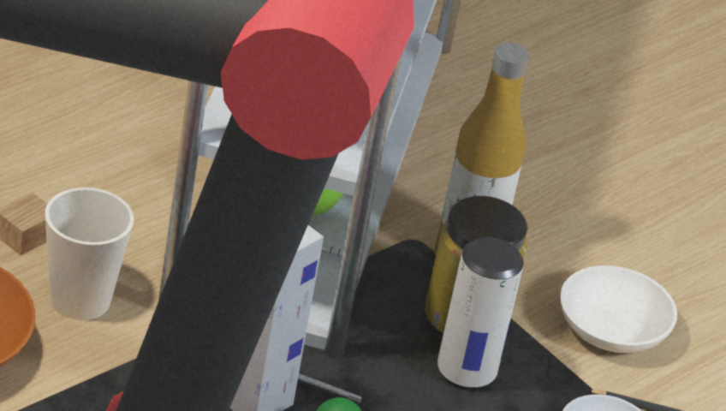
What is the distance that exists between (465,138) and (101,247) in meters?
0.342

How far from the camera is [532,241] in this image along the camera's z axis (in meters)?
2.586

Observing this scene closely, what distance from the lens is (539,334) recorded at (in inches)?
97.90

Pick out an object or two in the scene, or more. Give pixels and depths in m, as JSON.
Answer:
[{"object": "cup", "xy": [85, 249], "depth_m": 2.347}, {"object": "block", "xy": [23, 223], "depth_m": 2.455}]

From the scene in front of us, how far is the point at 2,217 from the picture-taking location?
2.460 metres

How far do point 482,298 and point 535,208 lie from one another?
29.5cm

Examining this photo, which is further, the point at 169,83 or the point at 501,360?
the point at 169,83

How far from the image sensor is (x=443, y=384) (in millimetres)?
2415

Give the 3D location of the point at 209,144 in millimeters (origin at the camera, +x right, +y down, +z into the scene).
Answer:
(-128, -51, 2320)

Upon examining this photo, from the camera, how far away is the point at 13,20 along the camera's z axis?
186.3 centimetres

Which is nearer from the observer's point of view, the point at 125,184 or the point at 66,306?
the point at 66,306

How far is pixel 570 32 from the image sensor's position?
2.858 m

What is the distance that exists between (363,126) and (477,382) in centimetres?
63.9

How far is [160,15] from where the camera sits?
1.834 metres

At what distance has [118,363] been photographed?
2.376 meters

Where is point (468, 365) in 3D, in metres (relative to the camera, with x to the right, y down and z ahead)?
(0.091, 0.137, 2.395)

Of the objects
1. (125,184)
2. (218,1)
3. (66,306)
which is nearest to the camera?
(218,1)

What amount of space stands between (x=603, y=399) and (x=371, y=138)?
1.080ft
